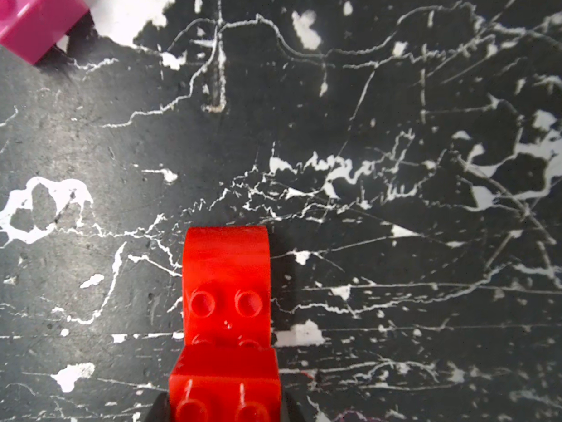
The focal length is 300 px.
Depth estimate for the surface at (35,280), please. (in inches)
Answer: Depth: 4.4in.
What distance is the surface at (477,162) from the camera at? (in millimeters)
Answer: Depth: 137mm.
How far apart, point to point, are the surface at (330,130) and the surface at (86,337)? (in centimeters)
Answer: approx 13.1cm
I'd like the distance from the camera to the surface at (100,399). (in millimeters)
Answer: Estimated at 118mm.
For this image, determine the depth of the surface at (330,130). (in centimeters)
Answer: Depth: 12.8cm.
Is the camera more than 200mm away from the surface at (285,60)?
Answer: no
